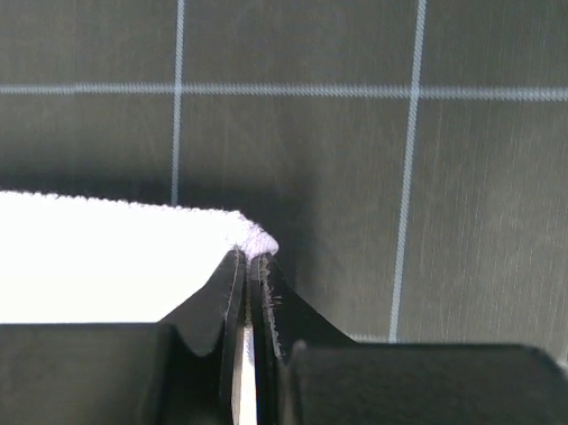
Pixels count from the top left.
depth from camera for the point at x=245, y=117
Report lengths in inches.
Close to 7.8 inches.
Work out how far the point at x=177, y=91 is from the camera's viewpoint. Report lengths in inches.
Somewhere near 7.9 inches.
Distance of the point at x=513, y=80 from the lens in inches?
7.0 inches, roughly.
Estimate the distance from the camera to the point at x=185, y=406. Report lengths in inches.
Close to 2.0 inches.
